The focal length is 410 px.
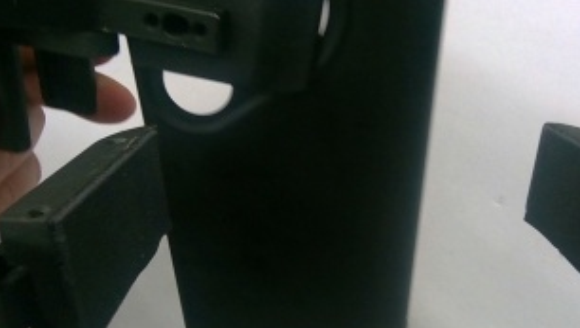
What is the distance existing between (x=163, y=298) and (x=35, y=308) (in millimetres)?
175

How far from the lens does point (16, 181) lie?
13.9 cm

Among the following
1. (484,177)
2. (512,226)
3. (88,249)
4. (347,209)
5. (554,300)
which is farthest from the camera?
(484,177)

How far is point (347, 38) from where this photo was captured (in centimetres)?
9.8

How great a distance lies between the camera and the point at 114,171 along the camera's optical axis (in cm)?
7.6

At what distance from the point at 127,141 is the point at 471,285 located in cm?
16.3

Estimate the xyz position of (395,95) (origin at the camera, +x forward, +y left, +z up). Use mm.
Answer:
(103, -27, 17)

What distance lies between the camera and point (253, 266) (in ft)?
0.439

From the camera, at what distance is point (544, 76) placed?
0.786 ft

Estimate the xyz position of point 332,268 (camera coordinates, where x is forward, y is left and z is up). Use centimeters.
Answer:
(13.1, -1.4, -3.3)

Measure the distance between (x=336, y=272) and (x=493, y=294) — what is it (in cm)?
9.2

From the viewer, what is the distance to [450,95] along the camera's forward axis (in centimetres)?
25.4

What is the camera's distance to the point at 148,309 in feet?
0.754

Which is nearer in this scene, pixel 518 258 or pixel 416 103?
pixel 416 103

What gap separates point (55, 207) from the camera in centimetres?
6.5

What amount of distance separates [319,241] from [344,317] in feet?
0.113

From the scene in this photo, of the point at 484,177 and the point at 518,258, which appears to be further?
the point at 484,177

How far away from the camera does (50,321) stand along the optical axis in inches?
2.65

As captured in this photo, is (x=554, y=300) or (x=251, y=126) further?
(x=554, y=300)

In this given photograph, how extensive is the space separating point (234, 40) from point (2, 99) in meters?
0.058

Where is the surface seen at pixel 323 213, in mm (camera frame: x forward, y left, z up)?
(121, -10, -14)

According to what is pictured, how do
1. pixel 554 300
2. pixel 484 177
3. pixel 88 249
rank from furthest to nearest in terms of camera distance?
pixel 484 177 > pixel 554 300 > pixel 88 249
